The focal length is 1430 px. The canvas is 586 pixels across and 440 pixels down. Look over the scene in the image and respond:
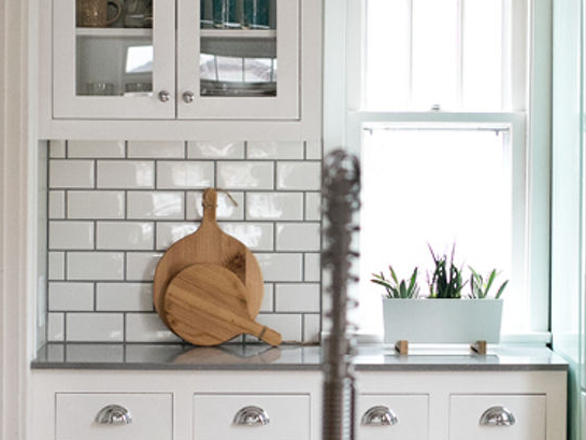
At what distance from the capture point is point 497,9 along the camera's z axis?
4133 millimetres

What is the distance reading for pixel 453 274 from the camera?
3.99 m

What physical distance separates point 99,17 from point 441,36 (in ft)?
3.31

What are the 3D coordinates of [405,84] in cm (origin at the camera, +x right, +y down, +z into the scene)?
(33, -39, 414)

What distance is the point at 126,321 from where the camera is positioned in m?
4.09

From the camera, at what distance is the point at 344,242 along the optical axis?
0.88 m

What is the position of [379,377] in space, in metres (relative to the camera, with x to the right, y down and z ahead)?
(0.22, 0.39, 3.57)

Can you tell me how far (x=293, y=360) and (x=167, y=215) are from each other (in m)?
0.69

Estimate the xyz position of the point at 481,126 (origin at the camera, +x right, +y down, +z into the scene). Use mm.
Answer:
(544, -270, 4135)

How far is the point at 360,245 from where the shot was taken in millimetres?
4192

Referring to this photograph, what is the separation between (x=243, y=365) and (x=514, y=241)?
39.5 inches

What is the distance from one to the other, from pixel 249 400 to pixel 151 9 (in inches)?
41.7

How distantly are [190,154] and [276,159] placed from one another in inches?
9.7

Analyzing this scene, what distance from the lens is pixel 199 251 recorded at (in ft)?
13.4

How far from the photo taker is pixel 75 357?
3642 mm

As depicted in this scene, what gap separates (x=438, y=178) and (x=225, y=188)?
0.62 metres

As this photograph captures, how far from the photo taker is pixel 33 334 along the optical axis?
370cm

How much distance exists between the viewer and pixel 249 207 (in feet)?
13.5
